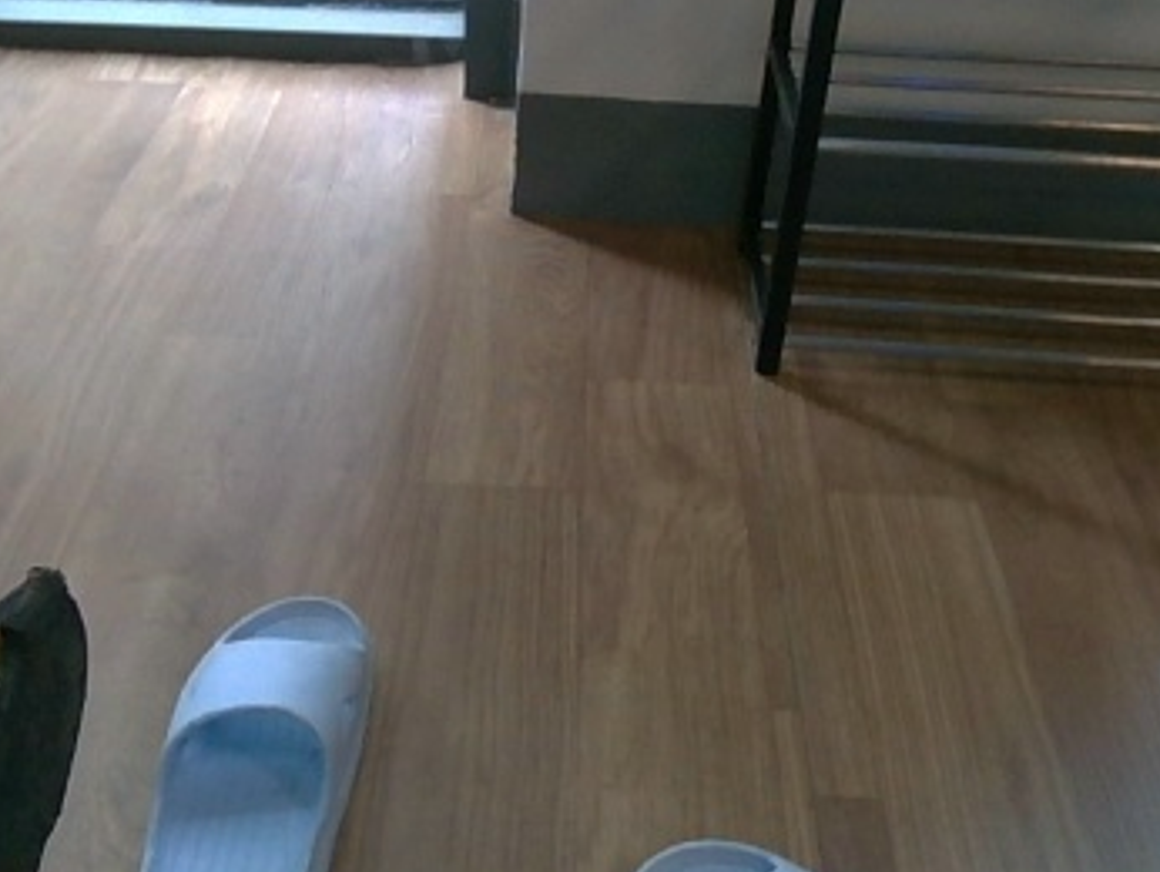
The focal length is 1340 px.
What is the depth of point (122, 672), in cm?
73.5
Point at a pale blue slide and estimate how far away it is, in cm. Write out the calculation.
Location: (263, 752)
Opposite edges: (155, 795), (334, 840)
Span in the image = √((334 - 155)² + (840 - 795)²) = 185 px
True span ≈ 9.2 cm
Distance from the camera = focal length · true span / span in the image = 1340 · 9.2 / 185 = 66.6 cm
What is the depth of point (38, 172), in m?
1.267
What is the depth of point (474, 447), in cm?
89.9
